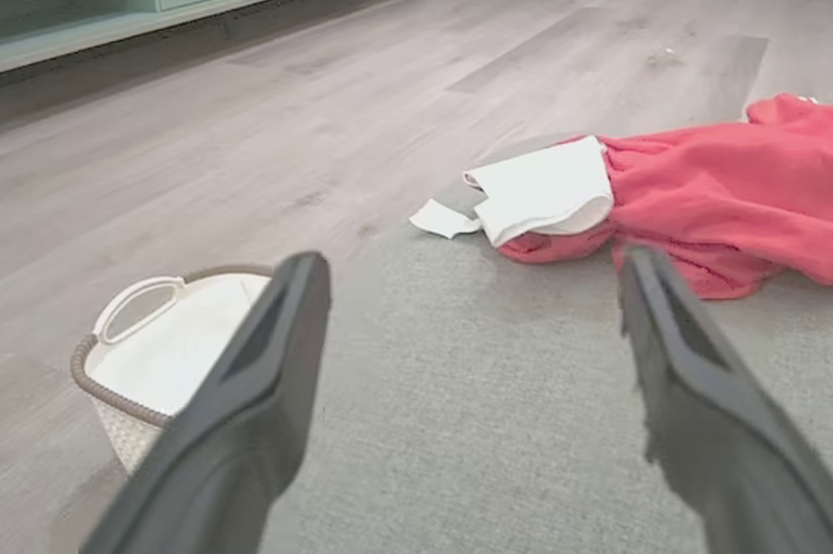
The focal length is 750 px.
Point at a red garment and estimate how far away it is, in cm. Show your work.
Pixel: (766, 195)
Endpoints: (699, 127), (722, 299)
Apparent span = sqrt((722 - 699)^2 + (299 - 127)^2) = 174 px
True span ≈ 8.7 cm
Distance = focal length * true span / apparent span = 750 * 8.7 / 174 = 37.5 cm
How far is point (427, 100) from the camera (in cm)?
189.9
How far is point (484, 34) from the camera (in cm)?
256.0
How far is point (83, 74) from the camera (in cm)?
214.9
